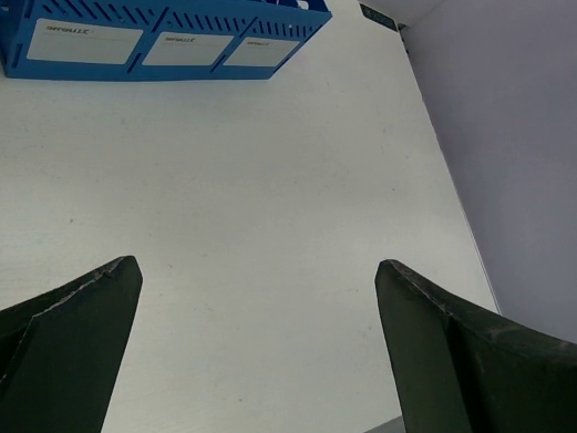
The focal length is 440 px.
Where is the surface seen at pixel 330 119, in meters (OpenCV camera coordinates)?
(0.061, -0.142, 0.639)

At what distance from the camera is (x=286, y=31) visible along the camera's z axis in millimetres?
484

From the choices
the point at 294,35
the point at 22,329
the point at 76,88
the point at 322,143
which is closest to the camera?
the point at 22,329

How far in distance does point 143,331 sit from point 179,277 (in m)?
0.06

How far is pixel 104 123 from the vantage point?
0.41 m

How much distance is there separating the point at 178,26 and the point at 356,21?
496 mm

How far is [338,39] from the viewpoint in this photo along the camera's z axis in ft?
2.41

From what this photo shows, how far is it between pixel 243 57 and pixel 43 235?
290 millimetres

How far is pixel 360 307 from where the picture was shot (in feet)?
1.78

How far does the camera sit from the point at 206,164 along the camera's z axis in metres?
0.47

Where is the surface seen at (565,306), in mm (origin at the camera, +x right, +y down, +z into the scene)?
(462, 150, 735)

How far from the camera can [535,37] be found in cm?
77.5

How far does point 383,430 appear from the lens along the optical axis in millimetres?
498

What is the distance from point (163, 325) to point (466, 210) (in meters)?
0.67

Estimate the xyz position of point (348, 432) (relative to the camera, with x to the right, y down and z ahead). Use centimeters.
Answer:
(6.4, 23.1, 46.3)

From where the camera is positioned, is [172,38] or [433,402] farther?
[172,38]

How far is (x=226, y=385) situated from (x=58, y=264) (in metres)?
0.18

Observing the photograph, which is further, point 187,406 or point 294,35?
point 294,35

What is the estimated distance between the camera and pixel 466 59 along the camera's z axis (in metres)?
0.86

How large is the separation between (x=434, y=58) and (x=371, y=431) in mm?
745

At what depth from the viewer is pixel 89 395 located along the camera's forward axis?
10.9cm

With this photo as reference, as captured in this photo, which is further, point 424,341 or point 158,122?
point 158,122

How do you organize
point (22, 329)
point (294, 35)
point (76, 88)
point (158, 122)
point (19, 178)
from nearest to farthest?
1. point (22, 329)
2. point (19, 178)
3. point (76, 88)
4. point (158, 122)
5. point (294, 35)
